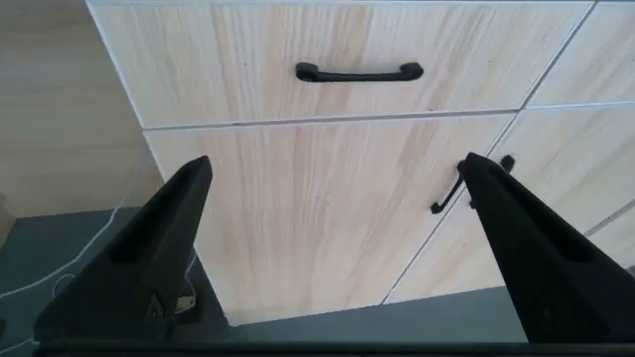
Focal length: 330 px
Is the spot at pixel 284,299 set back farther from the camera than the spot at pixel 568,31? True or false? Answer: true
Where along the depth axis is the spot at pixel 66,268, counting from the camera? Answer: Estimated at 40.5in.
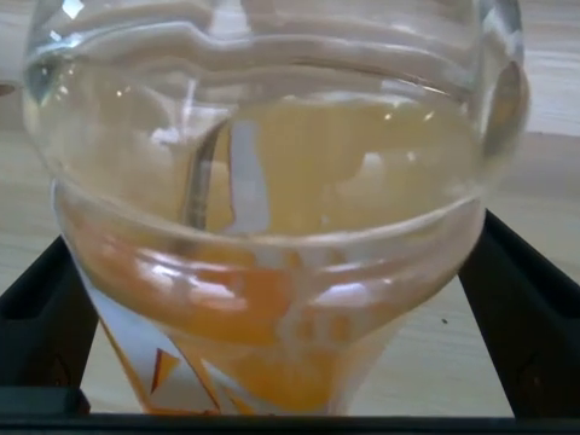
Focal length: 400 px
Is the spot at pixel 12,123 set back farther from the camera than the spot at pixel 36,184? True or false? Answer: true
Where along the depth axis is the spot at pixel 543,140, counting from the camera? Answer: Estimated at 17.8in.
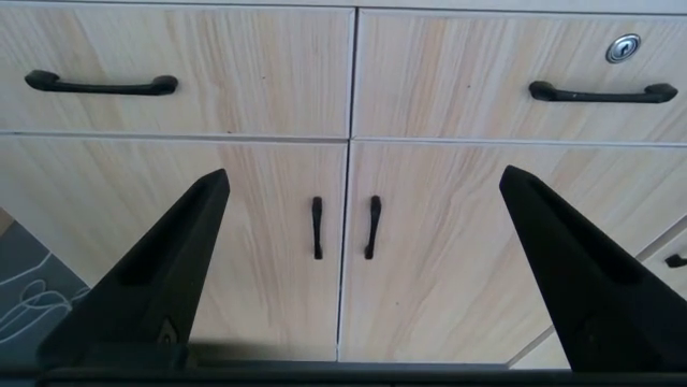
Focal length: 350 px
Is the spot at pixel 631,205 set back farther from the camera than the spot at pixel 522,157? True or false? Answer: true
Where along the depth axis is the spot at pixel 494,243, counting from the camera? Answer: Estimated at 22.4in.
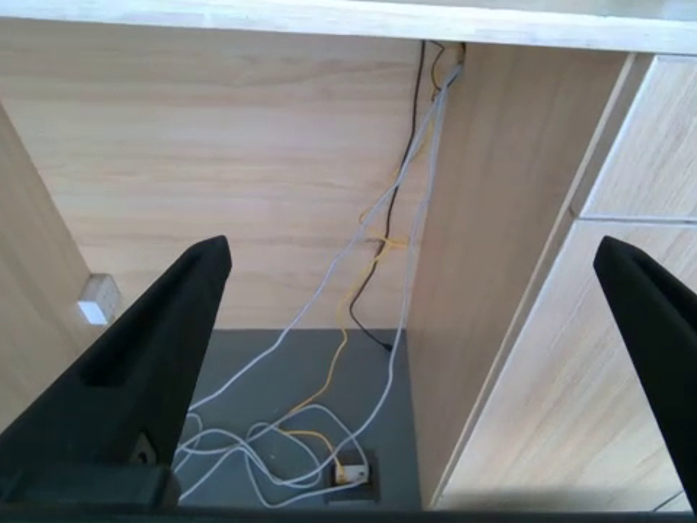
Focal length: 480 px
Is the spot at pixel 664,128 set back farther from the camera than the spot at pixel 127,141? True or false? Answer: false
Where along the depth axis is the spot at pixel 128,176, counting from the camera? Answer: Estimated at 37.6in.
